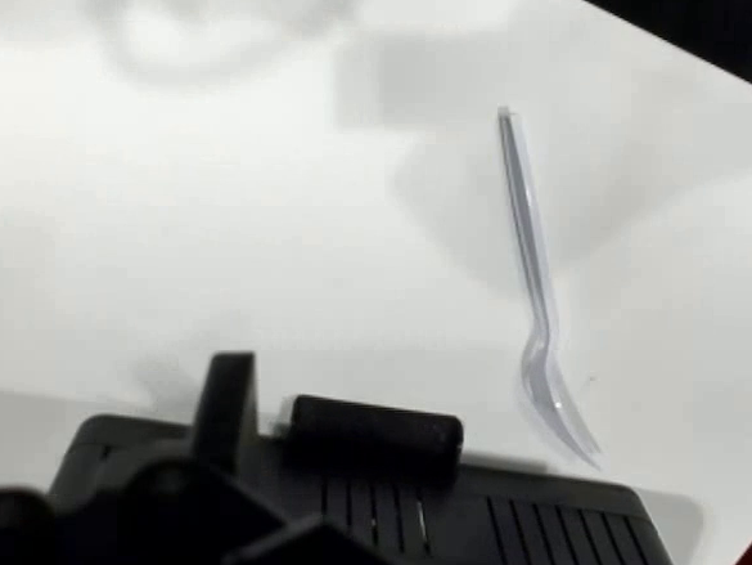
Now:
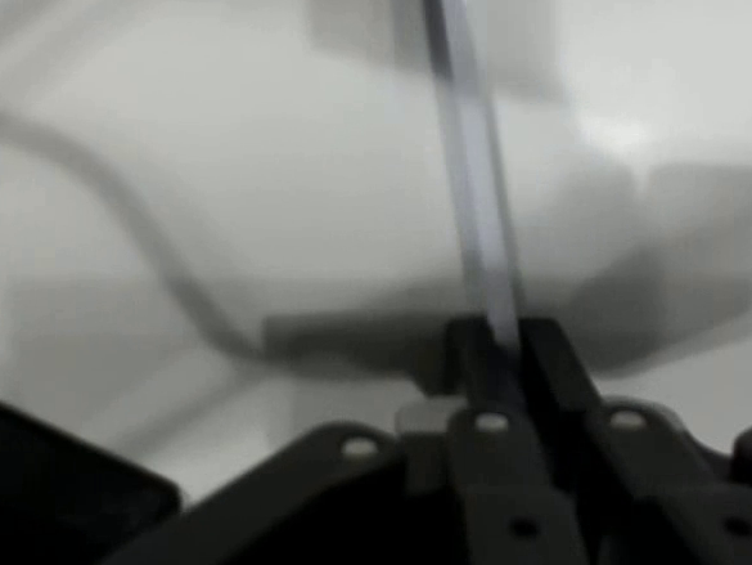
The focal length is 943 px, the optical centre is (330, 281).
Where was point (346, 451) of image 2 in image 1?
on the gripper
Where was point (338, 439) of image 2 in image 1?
on the gripper
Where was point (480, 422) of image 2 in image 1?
on the gripper
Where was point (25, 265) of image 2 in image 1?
[363, 347]
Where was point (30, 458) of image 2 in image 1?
[389, 426]
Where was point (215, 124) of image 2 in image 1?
[427, 266]
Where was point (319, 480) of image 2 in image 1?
on the gripper
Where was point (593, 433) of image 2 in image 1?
on the gripper
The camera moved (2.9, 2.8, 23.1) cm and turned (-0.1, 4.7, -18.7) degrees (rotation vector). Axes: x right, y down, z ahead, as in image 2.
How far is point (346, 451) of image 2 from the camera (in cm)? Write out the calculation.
In image 1: it moves with the camera, so can't triangulate
Estimated depth ≈ 11.9 cm
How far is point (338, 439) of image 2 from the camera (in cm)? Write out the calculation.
In image 1: it moves with the camera, so can't triangulate
Estimated depth ≈ 12.1 cm
